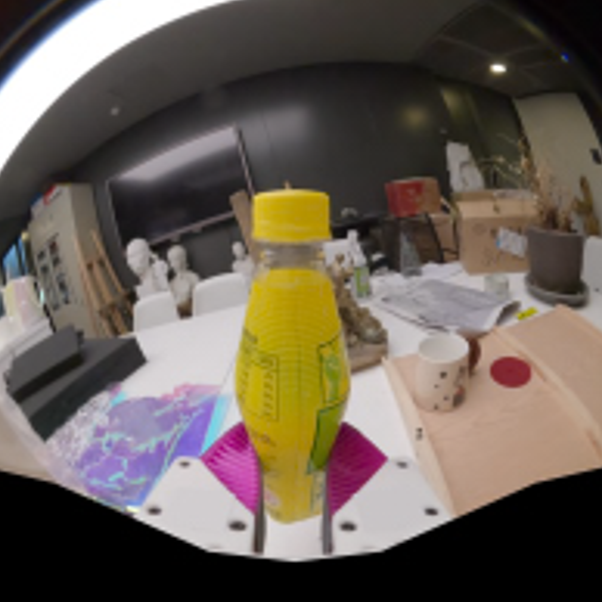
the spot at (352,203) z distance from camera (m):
2.408
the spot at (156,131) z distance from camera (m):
2.086
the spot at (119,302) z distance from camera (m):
2.377
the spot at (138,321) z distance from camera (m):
1.686
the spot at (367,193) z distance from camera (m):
2.384
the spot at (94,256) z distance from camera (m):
2.206
